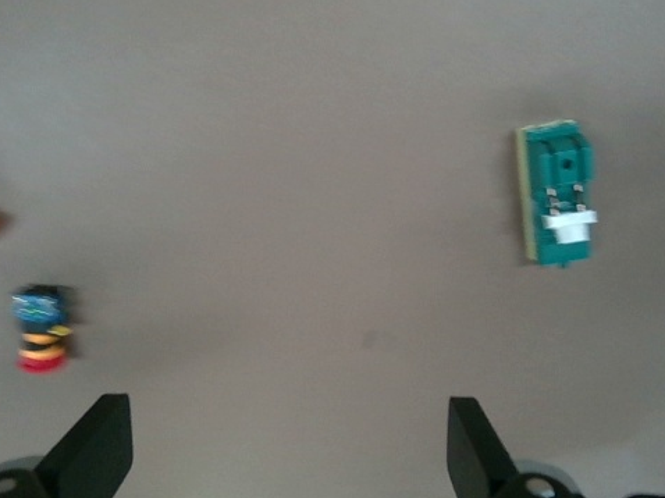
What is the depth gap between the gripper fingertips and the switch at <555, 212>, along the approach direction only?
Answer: 0.285 meters ahead.
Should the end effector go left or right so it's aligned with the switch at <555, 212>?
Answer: Right, as far as I can tell.
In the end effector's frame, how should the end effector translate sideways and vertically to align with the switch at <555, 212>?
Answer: Go 0.202 meters to the right and 0.046 meters up.
